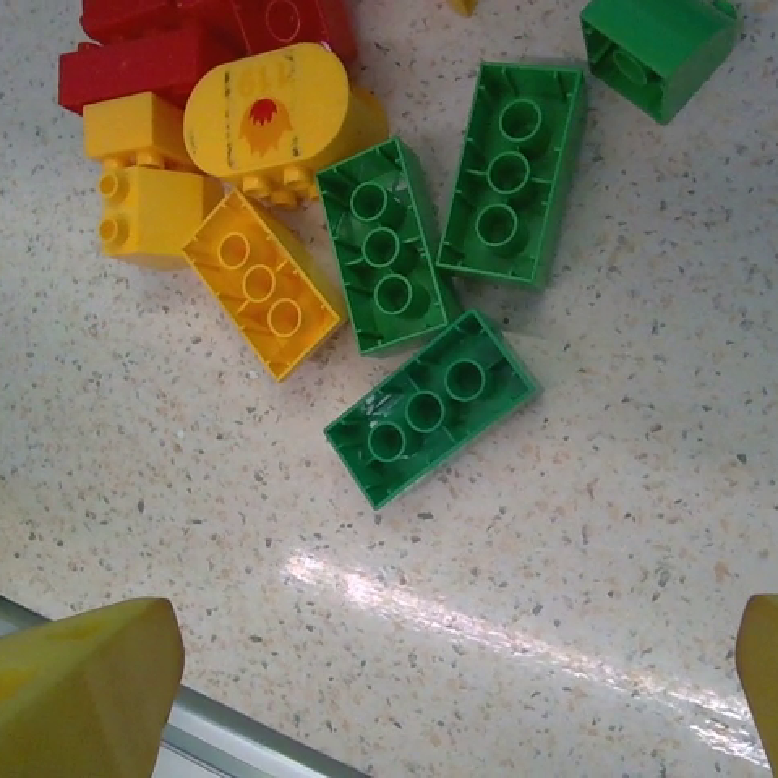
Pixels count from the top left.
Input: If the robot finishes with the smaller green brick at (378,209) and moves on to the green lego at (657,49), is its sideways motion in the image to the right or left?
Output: Right
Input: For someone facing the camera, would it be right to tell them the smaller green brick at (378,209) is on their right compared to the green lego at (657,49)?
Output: Yes
